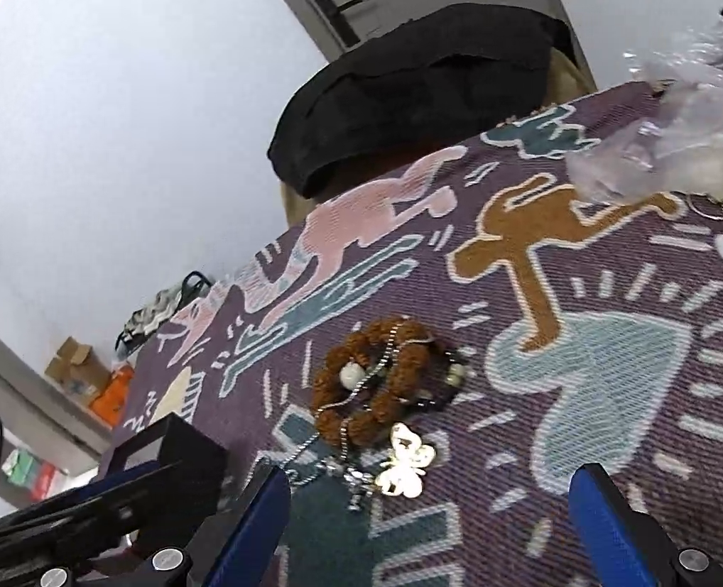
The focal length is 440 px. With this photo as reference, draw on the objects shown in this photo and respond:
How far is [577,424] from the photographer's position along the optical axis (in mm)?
175

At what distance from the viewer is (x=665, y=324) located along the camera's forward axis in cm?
18.0

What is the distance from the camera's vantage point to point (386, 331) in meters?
0.276

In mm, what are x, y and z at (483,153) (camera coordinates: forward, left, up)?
(422, -120, 147)

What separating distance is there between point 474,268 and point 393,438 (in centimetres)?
14.0

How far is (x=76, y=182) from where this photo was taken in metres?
1.690

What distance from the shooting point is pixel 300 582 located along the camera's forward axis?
0.647 feet

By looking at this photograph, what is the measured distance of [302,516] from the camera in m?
0.232

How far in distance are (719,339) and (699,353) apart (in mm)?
13

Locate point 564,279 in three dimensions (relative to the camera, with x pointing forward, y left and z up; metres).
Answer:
(0.246, -0.122, 0.011)

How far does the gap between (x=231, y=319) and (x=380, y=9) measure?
1362 mm

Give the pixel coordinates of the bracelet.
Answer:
(382, 382)

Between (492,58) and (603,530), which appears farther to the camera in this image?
(492,58)

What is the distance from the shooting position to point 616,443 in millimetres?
156

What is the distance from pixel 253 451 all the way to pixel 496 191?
294 mm

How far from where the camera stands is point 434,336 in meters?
0.259

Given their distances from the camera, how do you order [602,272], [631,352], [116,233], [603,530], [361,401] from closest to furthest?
[603,530] → [631,352] → [602,272] → [361,401] → [116,233]

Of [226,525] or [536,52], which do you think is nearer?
[226,525]
